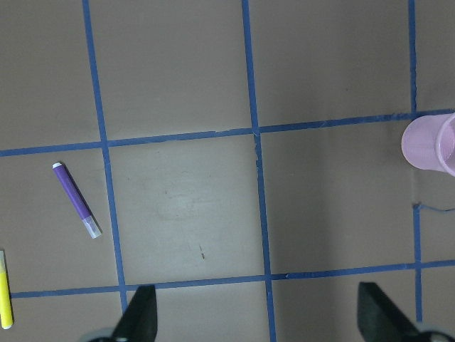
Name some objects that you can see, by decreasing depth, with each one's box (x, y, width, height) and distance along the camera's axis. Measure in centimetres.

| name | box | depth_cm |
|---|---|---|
| yellow marker | [0, 251, 13, 78] | 55.2 |
| purple marker | [53, 162, 49, 77] | 52.2 |
| pink cup | [402, 113, 53, 63] | 42.9 |

